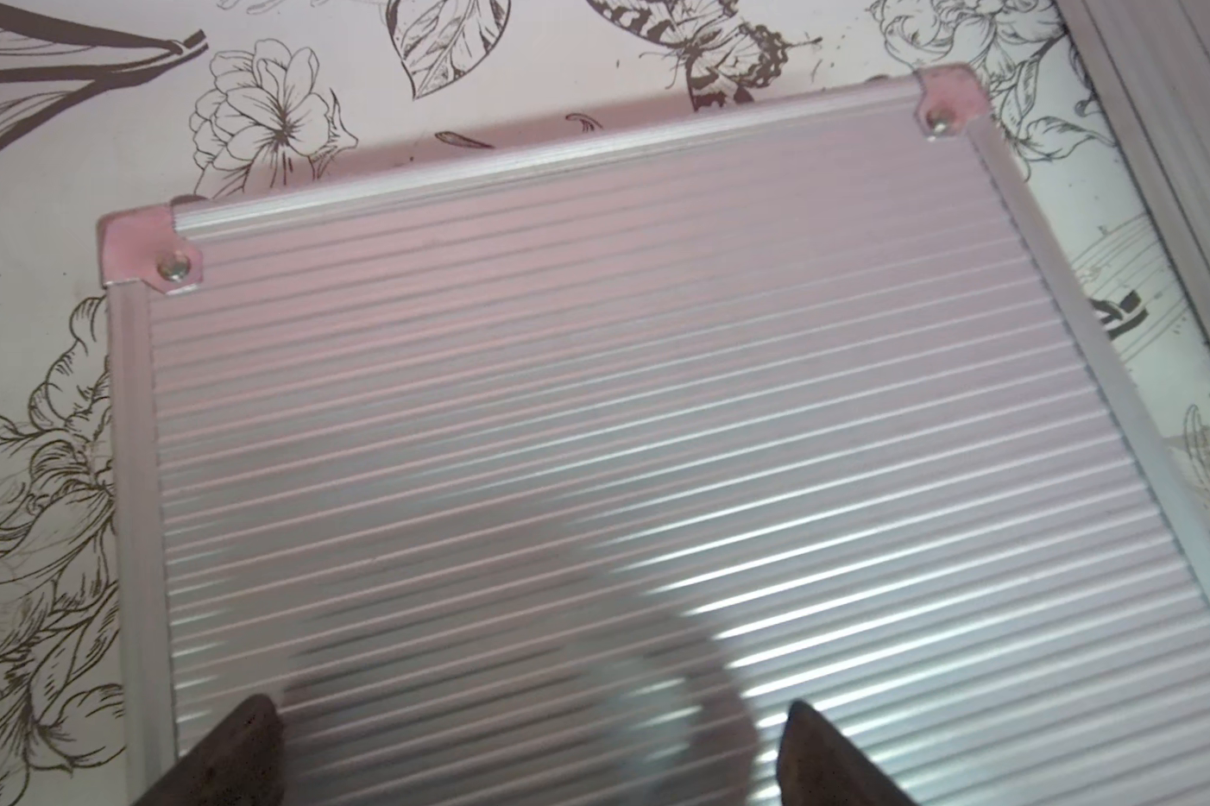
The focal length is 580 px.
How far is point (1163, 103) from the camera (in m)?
0.205
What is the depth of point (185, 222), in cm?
12.0
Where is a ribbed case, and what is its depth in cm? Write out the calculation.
Pixel: (620, 441)
Edges: (122, 547), (1185, 502)
Size in the image = sqrt((1185 - 122)^2 + (547 - 502)^2) = 1064 px
Actual size ≈ 20.6 cm
Distance from the camera = focal length * actual size / size in the image = 580 * 20.6 / 1064 = 11.2 cm
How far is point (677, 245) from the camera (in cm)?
12.7
